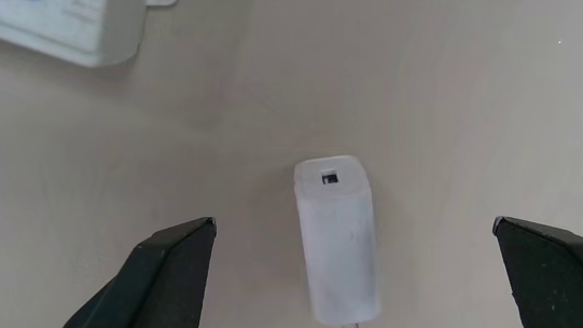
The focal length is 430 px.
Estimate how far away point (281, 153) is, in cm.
15.4
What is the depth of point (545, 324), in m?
0.083
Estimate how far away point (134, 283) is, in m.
0.068
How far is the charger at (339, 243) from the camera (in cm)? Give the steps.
Real span ~ 2.2 cm
Edges: (302, 249), (374, 239)
Apparent span = sqrt((374 - 302)**2 + (249 - 239)**2) = 73 px
Depth = focal length * real span / apparent span = 430 * 2.2 / 73 = 13.0 cm
